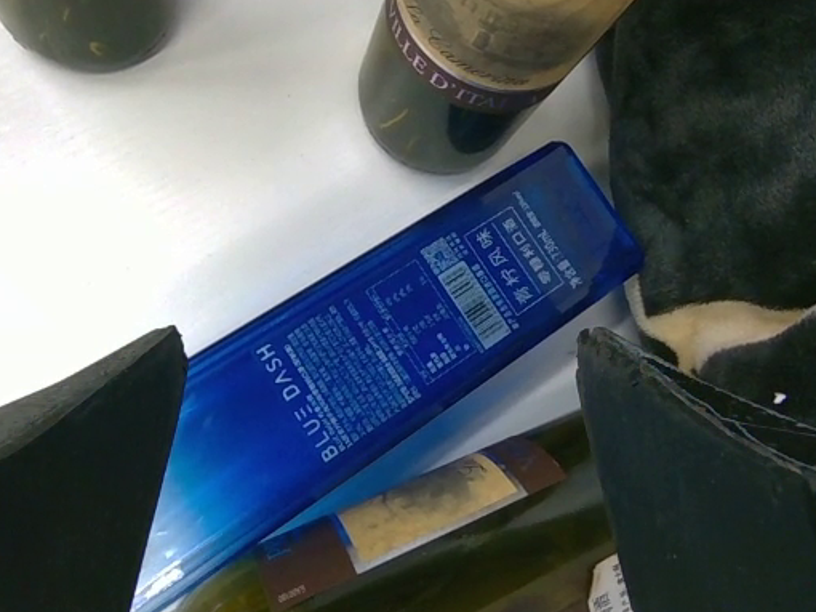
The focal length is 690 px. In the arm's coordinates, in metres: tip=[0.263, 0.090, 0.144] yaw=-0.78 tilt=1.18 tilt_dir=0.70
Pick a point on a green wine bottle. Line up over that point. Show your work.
Green wine bottle: pixel (463, 550)
Where the gripper would land: (327, 380)
Gap right in the image ≈ 0.041 m
Gap up in the image ≈ -0.052 m
Image right, in the arm's axes = (cos(yaw), sin(yaw)) = (cos(-0.78), sin(-0.78)) = (0.711, -0.703)
Image up, in the arm's axes = (-sin(yaw), cos(yaw)) = (0.703, 0.711)
Move = gap right × image right + gap up × image up = 0.041 × (0.711, -0.703) + (-0.052) × (0.703, 0.711) = (-0.007, -0.066) m
New position = tip + move = (0.263, 0.090) + (-0.007, -0.066) = (0.256, 0.024) m
Length of the move = √((-0.007)² + (-0.066)²) = 0.066 m
Lined up before the move (within 0.02 m)? 0.066 ≥ 0.02, so no
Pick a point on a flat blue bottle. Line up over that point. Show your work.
Flat blue bottle: pixel (383, 342)
Where the gripper would land: (327, 380)
Gap right in the image ≈ 0.018 m
Gap up in the image ≈ 0.013 m
Image right, in the arm's axes = (cos(yaw), sin(yaw)) = (cos(-0.78), sin(-0.78)) = (0.711, -0.703)
Image up, in the arm's axes = (-sin(yaw), cos(yaw)) = (0.703, 0.711)
Move = gap right × image right + gap up × image up = 0.018 × (0.711, -0.703) + 0.013 × (0.703, 0.711) = (0.022, -0.003) m
New position = tip + move = (0.263, 0.090) + (0.022, -0.003) = (0.285, 0.087) m
Length of the move = √(0.022² + (-0.003)²) = 0.022 m
Lined up before the move (within 0.02 m)? 0.022 ≥ 0.02, so no
